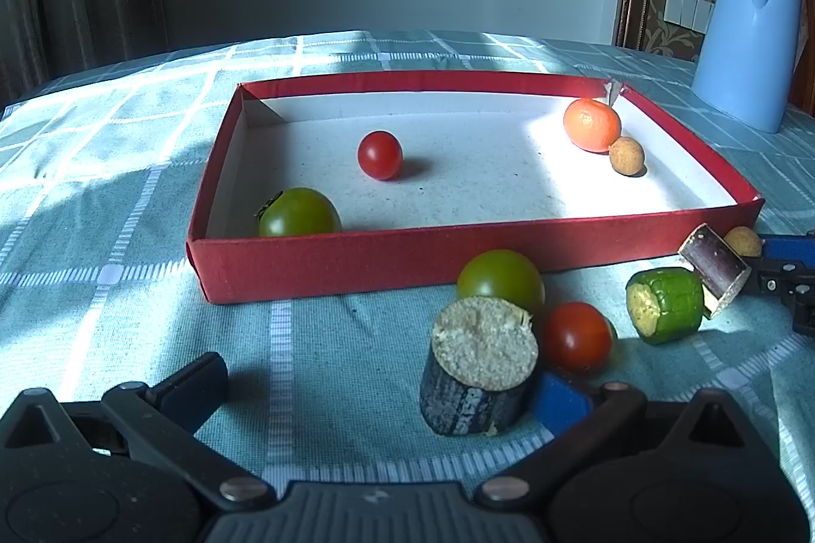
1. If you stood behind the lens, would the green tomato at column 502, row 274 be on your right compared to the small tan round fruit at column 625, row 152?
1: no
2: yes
1
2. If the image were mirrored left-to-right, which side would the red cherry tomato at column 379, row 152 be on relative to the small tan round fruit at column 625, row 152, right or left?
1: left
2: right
2
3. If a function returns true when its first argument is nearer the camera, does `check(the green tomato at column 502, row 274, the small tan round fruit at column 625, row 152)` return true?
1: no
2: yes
2
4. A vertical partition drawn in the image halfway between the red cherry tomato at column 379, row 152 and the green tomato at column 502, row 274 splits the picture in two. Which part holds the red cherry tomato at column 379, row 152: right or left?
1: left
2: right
1
